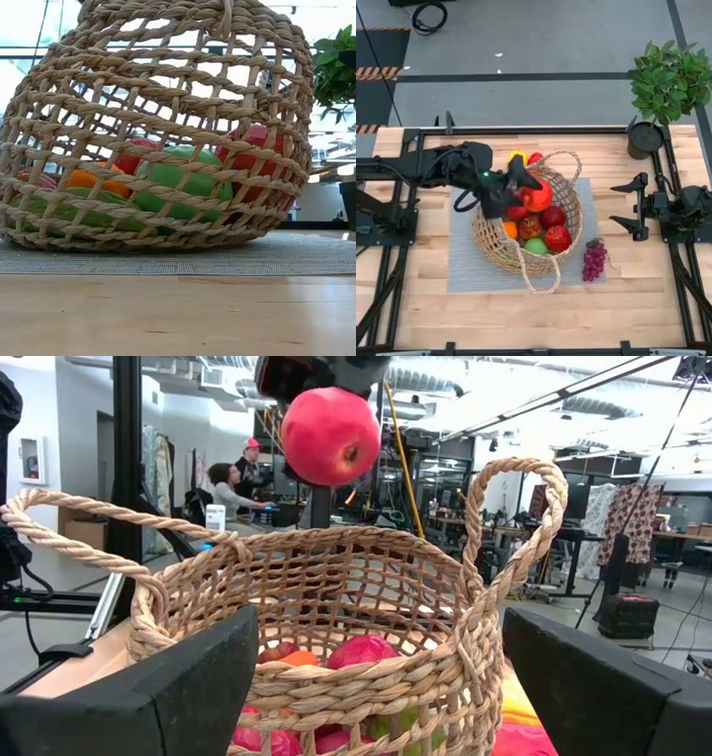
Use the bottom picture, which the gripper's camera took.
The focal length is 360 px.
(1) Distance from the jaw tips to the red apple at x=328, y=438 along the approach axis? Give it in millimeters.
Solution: Approx. 162 mm
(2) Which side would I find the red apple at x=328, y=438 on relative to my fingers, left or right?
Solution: Left
